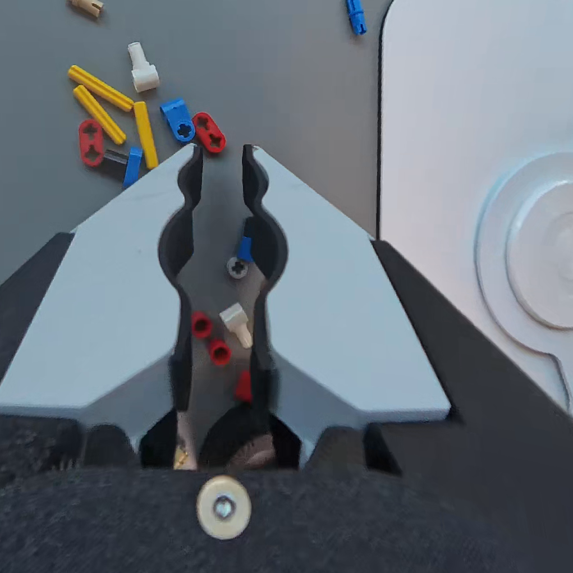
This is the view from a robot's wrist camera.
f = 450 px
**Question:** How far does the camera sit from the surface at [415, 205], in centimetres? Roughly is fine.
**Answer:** 18 cm.

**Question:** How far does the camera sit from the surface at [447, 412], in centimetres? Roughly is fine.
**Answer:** 7 cm.

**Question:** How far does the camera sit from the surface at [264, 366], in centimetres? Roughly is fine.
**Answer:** 8 cm.

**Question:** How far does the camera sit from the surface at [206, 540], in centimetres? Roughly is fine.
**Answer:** 5 cm.

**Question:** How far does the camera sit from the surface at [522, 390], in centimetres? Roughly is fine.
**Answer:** 8 cm.

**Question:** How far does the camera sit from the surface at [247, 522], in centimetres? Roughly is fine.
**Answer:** 6 cm.

